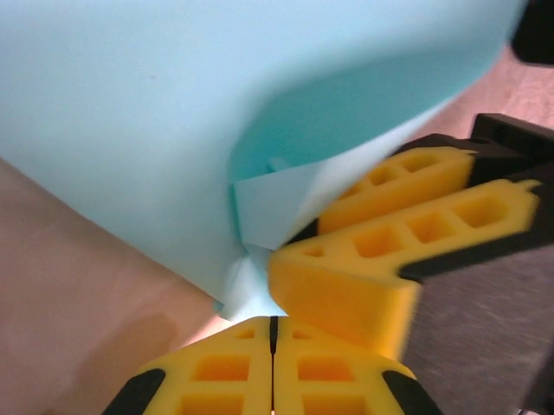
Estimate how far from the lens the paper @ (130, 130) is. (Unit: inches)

3.1

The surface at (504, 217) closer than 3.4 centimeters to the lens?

nope

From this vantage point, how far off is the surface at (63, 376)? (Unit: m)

0.077

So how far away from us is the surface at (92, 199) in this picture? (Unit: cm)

7.6

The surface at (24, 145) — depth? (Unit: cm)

6.6

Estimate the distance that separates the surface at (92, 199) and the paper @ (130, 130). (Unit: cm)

1.8

